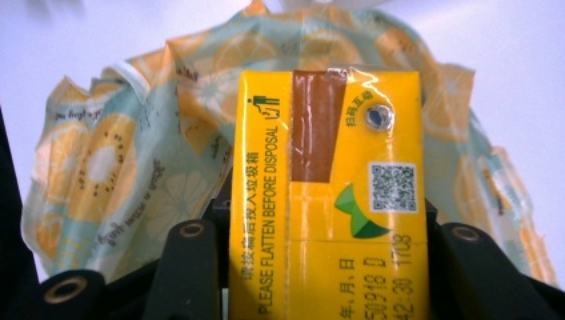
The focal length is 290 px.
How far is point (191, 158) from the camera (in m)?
0.15
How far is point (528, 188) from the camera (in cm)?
21.2
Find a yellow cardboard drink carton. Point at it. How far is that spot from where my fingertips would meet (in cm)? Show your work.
Where the fingertips would meet: at (304, 176), depth: about 11.2 cm
Yellow cardboard drink carton: at (328, 242), depth: about 6.8 cm
Ahead = object depth - fingertip depth = 6.8 - 11.2 = -4.4 cm
Right of the fingertips: about 0.2 cm
Down from the fingertips: about 1.3 cm
Straight-line distance = sqrt(ahead^2 + right^2 + down^2) = sqrt((-4.4)^2 + 0.2^2 + 1.3^2) = 4.6 cm
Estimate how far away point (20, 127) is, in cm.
20.6
